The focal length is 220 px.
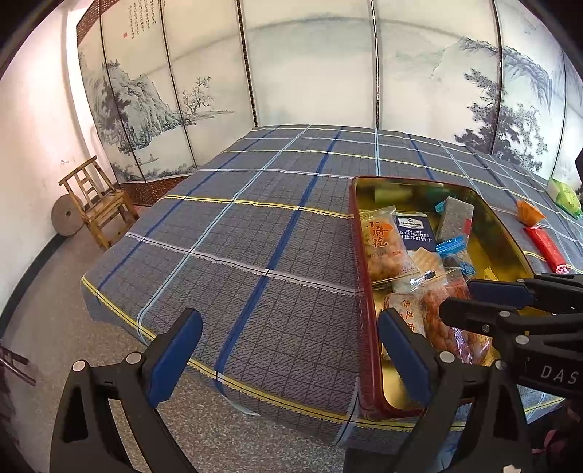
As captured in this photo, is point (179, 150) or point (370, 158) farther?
point (179, 150)

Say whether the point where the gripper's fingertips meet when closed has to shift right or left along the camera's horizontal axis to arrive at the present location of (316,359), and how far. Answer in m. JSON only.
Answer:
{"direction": "right", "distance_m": 0.019}

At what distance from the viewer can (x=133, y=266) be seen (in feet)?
0.775

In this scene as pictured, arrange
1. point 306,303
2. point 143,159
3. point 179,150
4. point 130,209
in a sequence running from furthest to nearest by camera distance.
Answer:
point 130,209
point 143,159
point 179,150
point 306,303

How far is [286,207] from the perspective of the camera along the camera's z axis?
29.1 centimetres

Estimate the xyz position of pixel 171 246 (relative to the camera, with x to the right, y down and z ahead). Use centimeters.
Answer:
(-15.1, -0.1, 25.8)

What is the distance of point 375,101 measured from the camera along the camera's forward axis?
0.638 meters

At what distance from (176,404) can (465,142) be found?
1459mm

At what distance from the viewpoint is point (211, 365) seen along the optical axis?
14.9 centimetres

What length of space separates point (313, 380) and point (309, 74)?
0.882 metres

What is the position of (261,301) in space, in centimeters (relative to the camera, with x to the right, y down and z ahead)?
(-2.5, 4.7, 18.9)

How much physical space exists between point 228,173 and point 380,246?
0.324m

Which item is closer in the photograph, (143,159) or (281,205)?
(281,205)

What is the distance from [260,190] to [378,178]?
0.579ft

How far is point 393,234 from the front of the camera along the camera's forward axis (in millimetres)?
188

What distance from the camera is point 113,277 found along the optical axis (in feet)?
0.736

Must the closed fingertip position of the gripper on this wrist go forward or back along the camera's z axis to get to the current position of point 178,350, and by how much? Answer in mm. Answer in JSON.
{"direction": "back", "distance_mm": 54}

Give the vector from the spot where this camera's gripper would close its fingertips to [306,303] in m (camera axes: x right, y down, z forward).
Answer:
(0.014, 0.012, 0.054)

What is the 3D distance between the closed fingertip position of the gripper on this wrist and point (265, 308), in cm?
6.0

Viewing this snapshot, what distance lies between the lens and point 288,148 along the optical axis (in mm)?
475

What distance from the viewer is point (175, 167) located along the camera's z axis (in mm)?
1212

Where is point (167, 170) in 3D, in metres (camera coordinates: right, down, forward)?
(-0.800, -0.500, 1.241)

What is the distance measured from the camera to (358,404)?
0.395 feet

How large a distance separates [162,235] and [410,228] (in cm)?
31.1

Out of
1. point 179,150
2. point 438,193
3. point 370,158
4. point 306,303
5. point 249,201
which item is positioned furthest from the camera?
point 179,150

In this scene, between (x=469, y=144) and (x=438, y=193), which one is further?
(x=469, y=144)

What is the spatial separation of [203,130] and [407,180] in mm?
1079
